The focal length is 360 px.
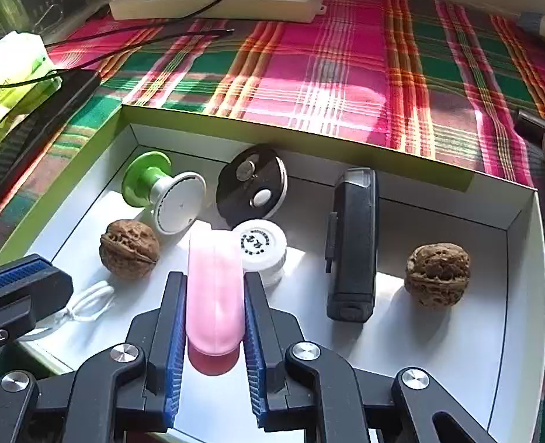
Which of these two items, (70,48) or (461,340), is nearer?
(461,340)

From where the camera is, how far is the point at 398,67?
26.2cm

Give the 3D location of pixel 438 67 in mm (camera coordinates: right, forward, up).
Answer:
(148, 263, 125)

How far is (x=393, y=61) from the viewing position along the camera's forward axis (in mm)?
268

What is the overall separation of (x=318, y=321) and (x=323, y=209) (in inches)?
2.33

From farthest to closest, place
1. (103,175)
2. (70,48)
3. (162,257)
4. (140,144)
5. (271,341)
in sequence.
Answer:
(70,48) → (140,144) → (103,175) → (162,257) → (271,341)

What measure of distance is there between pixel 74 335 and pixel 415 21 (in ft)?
1.308

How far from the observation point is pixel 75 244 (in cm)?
17.7

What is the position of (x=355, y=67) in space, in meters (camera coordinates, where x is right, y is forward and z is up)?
(0.070, 0.261, 0.119)

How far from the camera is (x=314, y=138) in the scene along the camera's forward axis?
0.559ft

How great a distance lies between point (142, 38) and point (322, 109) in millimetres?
225

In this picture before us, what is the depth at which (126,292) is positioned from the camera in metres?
0.162

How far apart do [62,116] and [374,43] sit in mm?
276

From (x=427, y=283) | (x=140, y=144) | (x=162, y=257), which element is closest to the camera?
(x=427, y=283)

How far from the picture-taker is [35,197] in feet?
0.667

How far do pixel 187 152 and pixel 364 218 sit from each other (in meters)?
0.116

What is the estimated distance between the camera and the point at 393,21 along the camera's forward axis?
314mm

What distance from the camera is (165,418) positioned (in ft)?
0.216

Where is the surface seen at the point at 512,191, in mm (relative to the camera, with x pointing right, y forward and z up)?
(121, 149, 11)

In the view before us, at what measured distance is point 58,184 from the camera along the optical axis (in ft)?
0.535

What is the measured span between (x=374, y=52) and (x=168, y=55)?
0.185 m

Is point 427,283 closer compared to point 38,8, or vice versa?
point 427,283

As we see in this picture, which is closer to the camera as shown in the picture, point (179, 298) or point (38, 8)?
point (179, 298)
